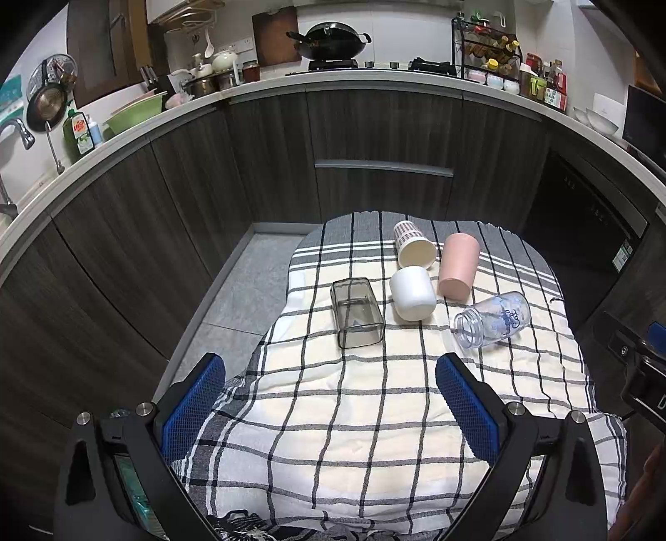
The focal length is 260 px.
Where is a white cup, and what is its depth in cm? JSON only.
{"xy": [415, 301], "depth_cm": 35.5}
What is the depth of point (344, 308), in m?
0.41
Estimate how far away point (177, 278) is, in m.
0.81
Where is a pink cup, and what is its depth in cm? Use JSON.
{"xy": [461, 250], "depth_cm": 39.9}
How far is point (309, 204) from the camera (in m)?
1.18
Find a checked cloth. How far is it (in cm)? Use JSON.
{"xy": [324, 436], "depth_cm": 28.0}
